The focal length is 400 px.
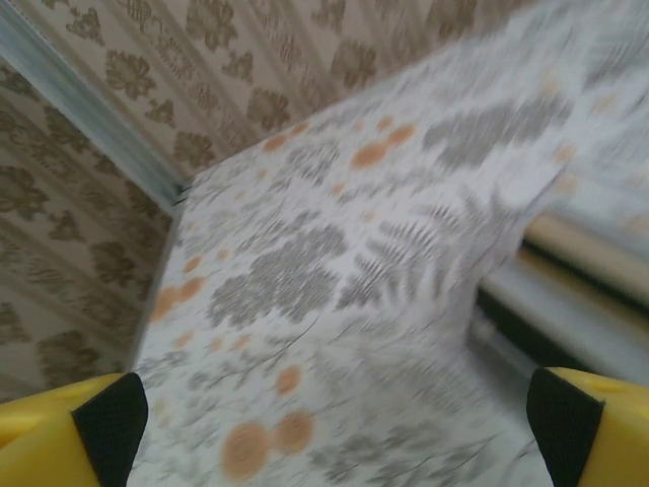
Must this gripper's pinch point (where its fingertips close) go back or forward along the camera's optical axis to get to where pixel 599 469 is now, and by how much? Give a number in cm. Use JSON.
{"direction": "back", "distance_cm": 2.4}

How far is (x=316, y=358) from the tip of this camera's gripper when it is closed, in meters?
0.207

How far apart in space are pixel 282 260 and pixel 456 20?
0.399 metres

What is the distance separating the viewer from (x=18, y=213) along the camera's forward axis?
42.9 cm

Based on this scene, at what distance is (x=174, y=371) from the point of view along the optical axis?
357 mm

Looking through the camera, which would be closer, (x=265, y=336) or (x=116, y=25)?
(x=265, y=336)

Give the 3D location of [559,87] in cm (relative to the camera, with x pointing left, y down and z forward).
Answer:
(-21.1, -14.3, 35.7)

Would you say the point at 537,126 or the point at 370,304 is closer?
the point at 370,304

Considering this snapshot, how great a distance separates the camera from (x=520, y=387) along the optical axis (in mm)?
218

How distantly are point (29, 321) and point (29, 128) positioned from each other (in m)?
0.244

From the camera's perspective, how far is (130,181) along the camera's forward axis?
610mm

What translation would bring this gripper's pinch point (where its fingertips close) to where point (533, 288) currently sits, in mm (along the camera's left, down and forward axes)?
(-101, -12, 101)

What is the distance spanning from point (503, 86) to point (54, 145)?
54.4 cm

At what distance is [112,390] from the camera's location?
0.081 meters

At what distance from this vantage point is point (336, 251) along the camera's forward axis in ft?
1.179

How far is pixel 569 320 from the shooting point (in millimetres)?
179

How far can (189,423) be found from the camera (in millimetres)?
311

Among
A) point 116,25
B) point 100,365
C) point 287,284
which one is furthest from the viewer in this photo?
point 116,25

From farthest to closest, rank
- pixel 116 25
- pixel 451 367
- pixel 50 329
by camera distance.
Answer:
1. pixel 116 25
2. pixel 50 329
3. pixel 451 367

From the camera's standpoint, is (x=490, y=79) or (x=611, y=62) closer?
(x=611, y=62)

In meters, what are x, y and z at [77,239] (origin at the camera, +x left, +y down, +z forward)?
(0.311, -0.005, 0.486)

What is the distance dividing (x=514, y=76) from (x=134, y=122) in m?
0.522

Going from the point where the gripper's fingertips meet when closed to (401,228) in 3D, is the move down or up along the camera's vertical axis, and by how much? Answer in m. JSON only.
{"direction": "up", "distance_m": 0.047}

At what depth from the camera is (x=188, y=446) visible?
298 millimetres

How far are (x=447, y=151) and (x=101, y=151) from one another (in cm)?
49.2

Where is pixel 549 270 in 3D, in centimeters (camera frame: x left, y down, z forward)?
(-11.1, 1.3, 19.8)

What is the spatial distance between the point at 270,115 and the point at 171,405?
0.426 m
